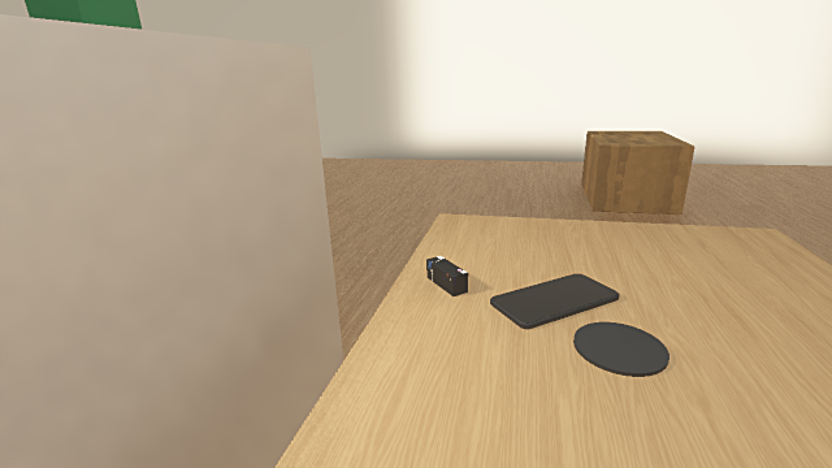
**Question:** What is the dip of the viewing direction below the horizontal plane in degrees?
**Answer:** 20

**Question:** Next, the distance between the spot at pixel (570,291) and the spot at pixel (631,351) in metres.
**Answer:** 0.12

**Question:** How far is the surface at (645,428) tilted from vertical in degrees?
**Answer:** 90

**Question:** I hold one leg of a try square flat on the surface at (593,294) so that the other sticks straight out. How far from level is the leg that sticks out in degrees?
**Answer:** 89

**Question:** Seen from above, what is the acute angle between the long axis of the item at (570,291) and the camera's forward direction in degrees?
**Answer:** 65

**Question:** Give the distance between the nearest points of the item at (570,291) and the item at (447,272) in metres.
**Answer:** 0.04

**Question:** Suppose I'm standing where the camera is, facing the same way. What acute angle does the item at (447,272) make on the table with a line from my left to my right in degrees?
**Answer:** 61

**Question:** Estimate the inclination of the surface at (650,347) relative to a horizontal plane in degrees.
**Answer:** 0

